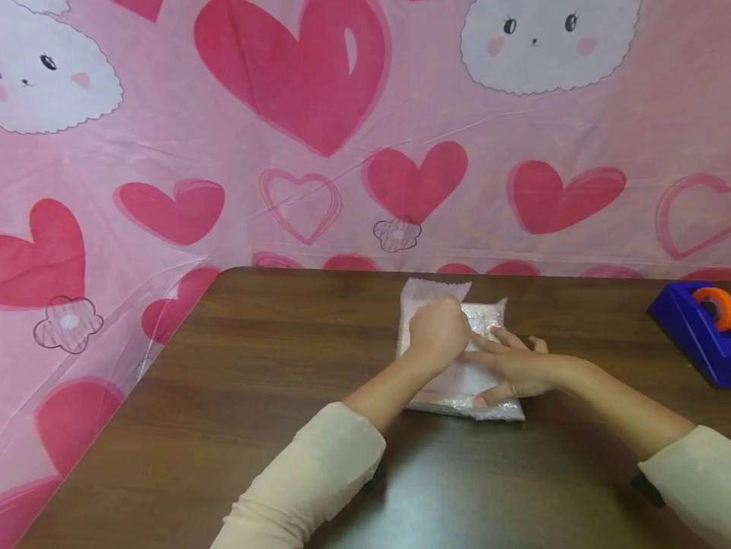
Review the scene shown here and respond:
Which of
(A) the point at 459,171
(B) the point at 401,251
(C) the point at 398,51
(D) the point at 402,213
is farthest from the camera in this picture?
(B) the point at 401,251

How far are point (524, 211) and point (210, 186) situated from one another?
50.6 centimetres

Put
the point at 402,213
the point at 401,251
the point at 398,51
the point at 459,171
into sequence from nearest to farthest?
the point at 398,51 < the point at 459,171 < the point at 402,213 < the point at 401,251

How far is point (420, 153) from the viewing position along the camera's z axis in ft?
1.67

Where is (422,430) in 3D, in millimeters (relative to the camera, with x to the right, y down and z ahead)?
(71, 217, 445)

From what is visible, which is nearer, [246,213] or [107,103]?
[107,103]

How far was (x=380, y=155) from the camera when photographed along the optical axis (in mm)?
522

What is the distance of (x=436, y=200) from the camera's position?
22.28 inches

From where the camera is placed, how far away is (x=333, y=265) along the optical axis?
704 millimetres

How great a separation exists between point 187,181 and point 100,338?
0.962ft

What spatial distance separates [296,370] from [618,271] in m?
0.57

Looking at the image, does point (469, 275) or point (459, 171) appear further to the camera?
point (469, 275)

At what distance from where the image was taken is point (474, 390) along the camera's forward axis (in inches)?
17.65

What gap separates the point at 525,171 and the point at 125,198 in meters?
0.60

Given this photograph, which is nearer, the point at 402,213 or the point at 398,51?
the point at 398,51

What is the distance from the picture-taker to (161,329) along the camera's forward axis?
25.37 inches

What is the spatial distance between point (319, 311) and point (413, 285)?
0.18 meters

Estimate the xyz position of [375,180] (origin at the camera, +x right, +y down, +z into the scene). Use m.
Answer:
(0.016, -0.163, 0.551)

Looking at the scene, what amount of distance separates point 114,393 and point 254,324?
23.3cm

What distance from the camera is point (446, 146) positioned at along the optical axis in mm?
504

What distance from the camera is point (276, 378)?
0.51m

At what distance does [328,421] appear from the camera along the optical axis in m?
0.31

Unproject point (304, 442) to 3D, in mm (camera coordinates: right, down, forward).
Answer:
(-53, 161, 306)
